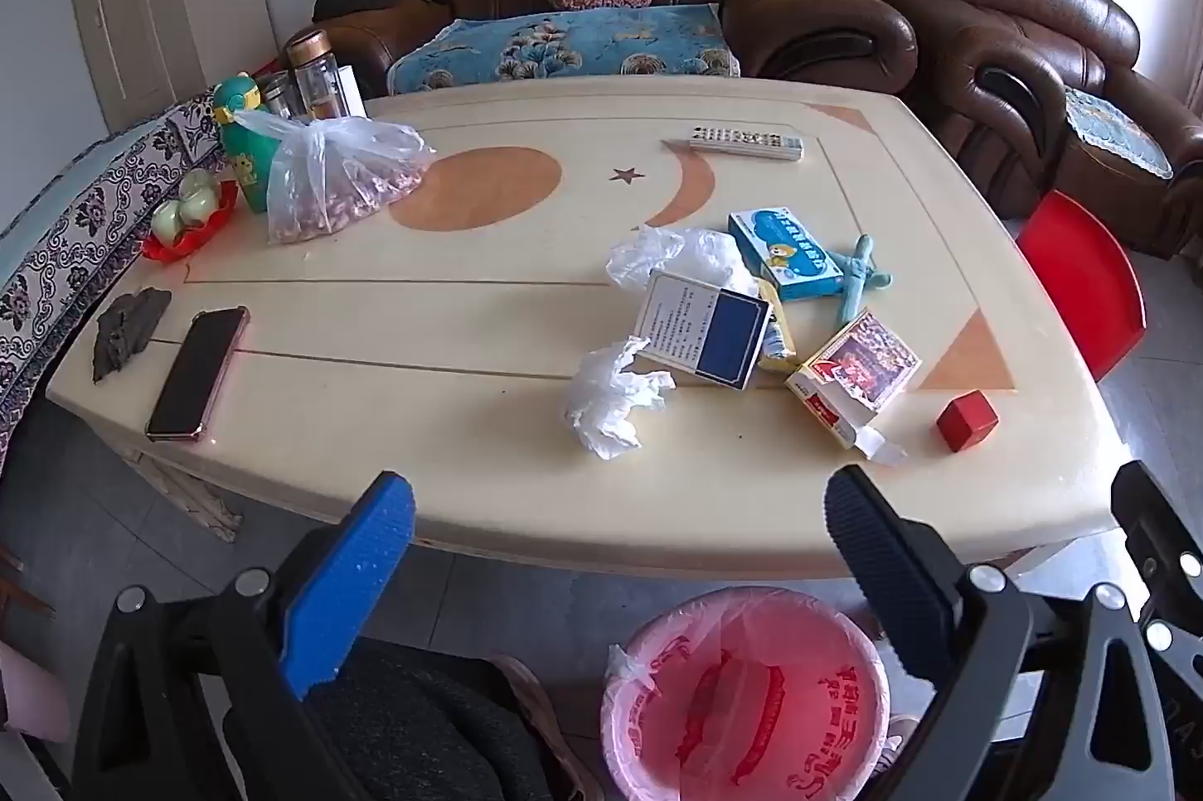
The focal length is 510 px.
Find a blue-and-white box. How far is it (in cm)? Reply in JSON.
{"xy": [707, 331], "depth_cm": 33.6}
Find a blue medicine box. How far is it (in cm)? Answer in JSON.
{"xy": [786, 253], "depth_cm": 41.1}
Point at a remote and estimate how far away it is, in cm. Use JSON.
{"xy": [744, 142], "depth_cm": 57.0}
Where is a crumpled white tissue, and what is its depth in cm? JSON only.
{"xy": [610, 402], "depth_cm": 28.3}
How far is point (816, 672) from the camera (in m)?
0.426
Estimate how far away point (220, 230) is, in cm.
56.8
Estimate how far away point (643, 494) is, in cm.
29.6
